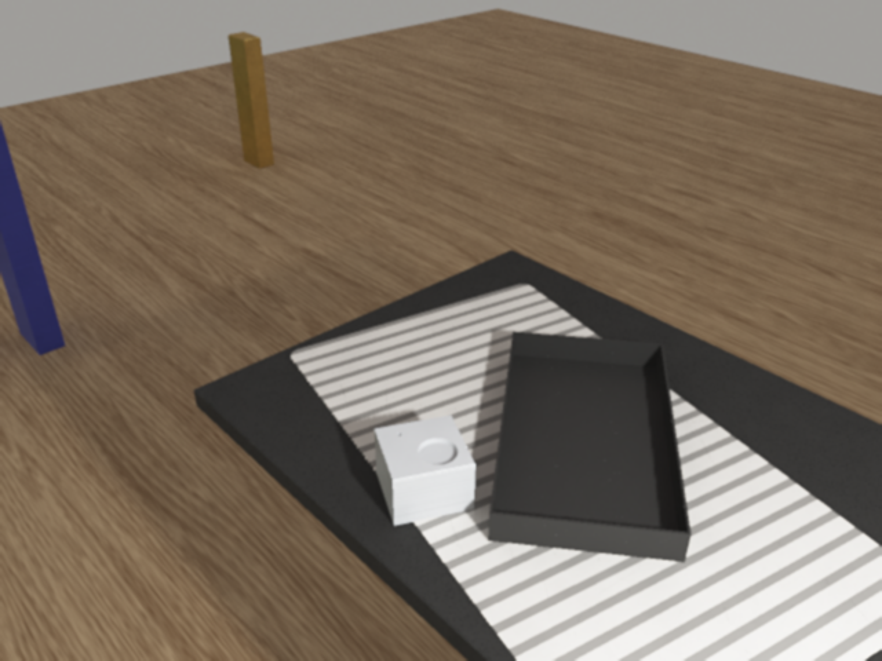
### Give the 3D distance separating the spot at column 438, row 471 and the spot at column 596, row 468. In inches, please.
7.4

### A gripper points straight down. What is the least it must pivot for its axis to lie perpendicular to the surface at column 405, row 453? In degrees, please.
0

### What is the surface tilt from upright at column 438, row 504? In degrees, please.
0

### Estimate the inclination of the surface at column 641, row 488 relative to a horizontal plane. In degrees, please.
0

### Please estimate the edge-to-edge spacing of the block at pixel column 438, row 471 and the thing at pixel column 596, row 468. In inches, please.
0.7

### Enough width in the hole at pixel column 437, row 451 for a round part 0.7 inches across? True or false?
True.

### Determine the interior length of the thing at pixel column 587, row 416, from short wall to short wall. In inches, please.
12.3

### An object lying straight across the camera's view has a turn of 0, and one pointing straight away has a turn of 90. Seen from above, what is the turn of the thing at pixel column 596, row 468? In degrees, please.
82

